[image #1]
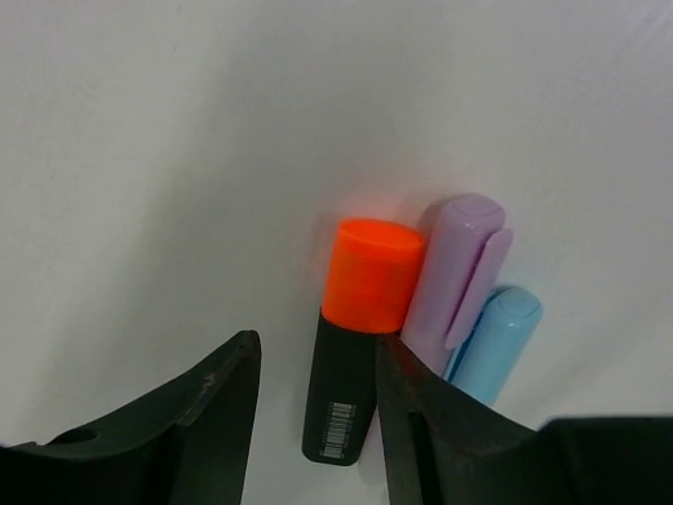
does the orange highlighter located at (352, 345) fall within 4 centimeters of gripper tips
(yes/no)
yes
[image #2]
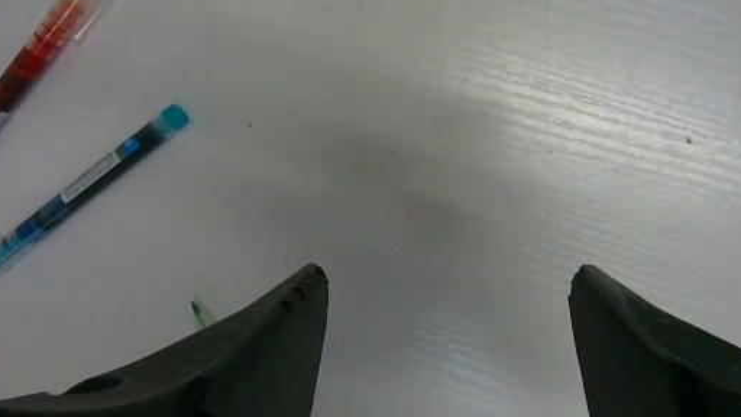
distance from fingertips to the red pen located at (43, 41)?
approx 19.8 centimeters
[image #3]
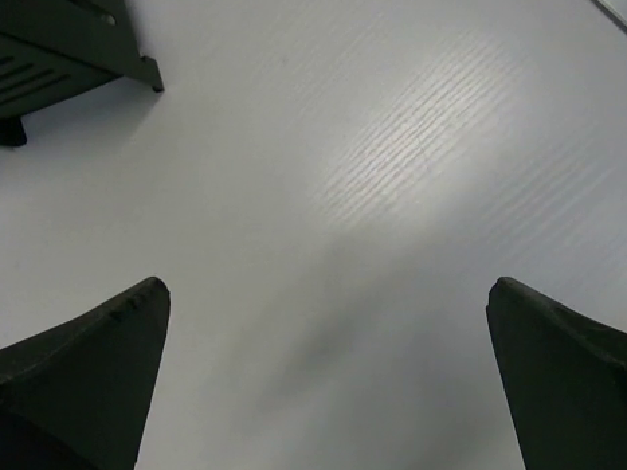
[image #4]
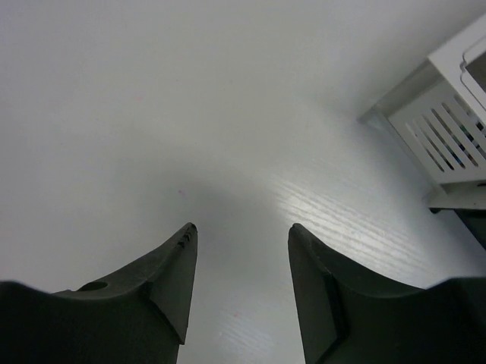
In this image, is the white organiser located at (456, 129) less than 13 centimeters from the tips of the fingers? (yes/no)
no
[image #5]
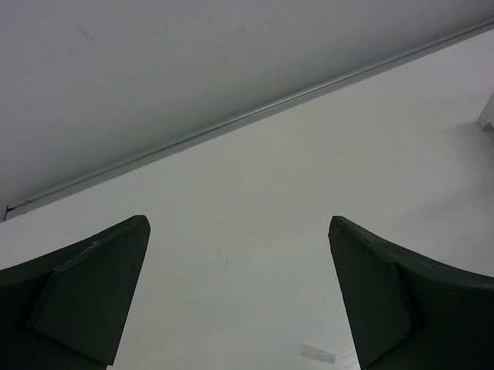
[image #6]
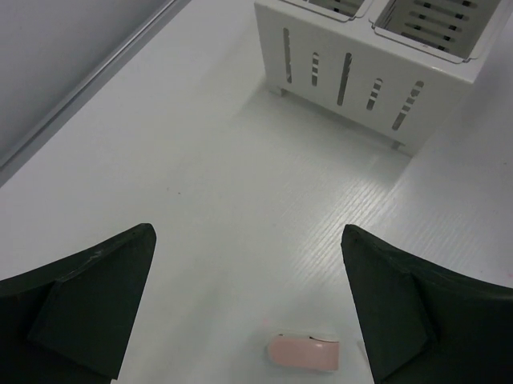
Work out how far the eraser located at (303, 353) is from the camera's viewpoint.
Roughly 26.9 centimeters.
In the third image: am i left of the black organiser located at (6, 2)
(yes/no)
no
